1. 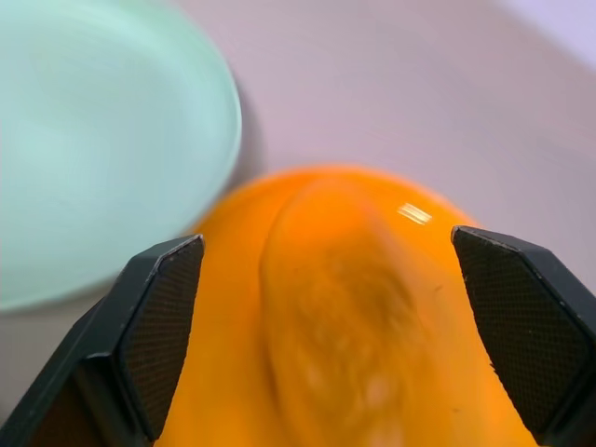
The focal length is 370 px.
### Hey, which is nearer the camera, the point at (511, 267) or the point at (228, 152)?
the point at (511, 267)

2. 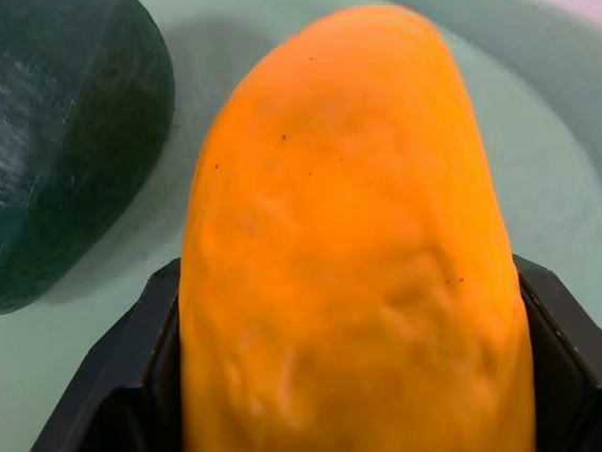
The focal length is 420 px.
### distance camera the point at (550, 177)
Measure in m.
0.110 m

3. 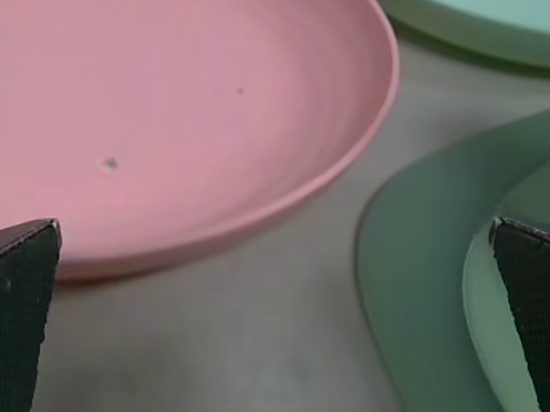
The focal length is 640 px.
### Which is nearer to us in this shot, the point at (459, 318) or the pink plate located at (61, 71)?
the point at (459, 318)

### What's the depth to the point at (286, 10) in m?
0.245 m

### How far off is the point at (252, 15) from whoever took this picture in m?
0.245 m

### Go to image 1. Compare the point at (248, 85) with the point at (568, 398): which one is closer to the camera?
the point at (568, 398)

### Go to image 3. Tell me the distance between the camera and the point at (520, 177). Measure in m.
0.196 m

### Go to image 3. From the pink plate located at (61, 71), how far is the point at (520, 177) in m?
0.153 m

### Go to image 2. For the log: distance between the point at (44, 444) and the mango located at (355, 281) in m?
0.045 m

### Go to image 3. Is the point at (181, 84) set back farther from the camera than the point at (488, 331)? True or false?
true

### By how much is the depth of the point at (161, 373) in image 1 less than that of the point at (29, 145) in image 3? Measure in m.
0.116 m

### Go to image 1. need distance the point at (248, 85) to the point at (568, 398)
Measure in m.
0.214 m

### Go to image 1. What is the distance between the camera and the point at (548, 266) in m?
0.072 m

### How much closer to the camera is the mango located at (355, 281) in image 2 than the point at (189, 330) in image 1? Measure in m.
0.032 m

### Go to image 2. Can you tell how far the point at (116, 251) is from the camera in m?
0.104 m

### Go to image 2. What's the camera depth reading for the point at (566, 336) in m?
0.062 m

